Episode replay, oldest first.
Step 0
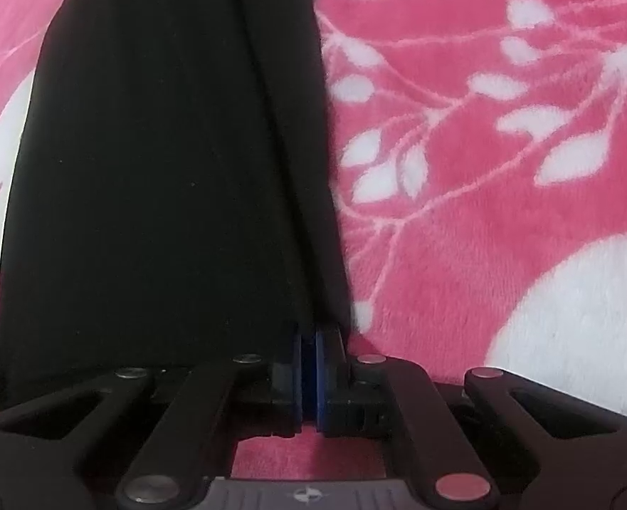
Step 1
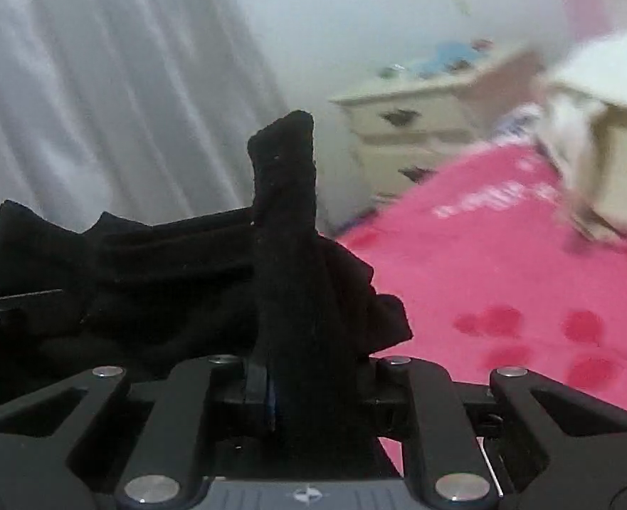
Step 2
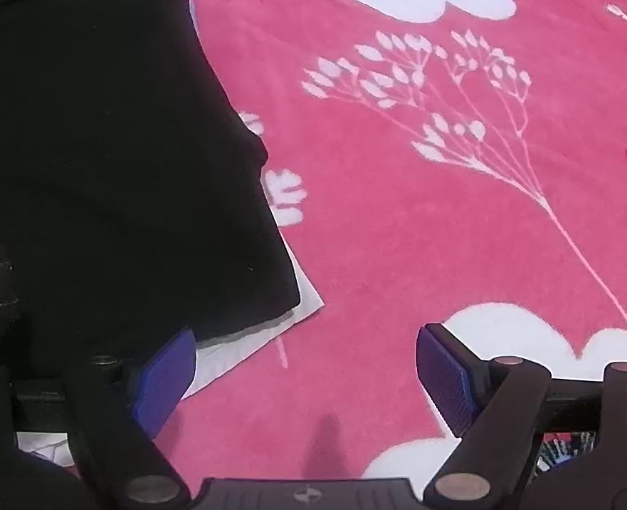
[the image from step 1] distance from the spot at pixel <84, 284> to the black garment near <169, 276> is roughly 53 mm
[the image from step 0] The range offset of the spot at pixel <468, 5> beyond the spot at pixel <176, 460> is 93 mm.
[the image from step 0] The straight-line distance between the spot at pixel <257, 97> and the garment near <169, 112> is 58 mm.
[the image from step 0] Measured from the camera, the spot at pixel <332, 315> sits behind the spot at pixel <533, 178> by 23 mm.
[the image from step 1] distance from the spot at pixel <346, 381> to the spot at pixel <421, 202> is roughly 780 mm
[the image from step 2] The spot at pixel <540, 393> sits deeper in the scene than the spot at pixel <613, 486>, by 28 mm.
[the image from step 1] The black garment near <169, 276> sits 179 mm from the camera.
